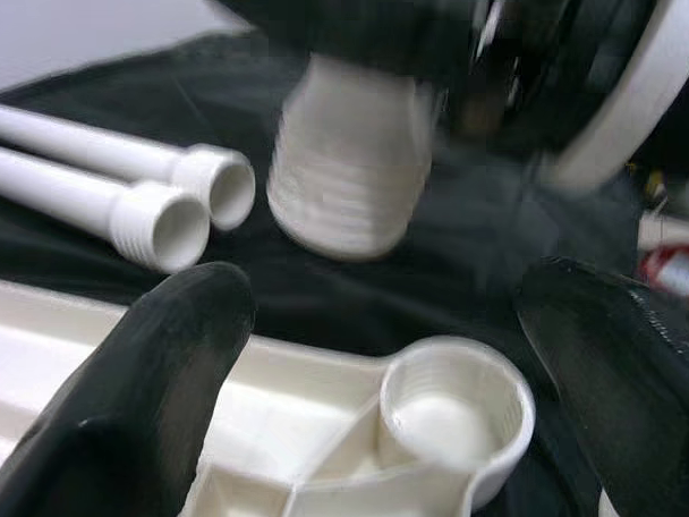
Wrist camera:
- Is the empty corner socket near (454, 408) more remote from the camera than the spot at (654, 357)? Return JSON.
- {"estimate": true}
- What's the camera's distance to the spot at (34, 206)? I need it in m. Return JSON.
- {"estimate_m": 0.268}
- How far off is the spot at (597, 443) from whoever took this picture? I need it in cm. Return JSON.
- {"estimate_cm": 7.2}
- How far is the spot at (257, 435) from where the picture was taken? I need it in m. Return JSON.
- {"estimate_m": 0.165}
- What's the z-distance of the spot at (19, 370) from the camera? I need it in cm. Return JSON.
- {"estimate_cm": 18.5}
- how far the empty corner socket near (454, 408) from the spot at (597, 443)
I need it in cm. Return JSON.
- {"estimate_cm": 11.3}
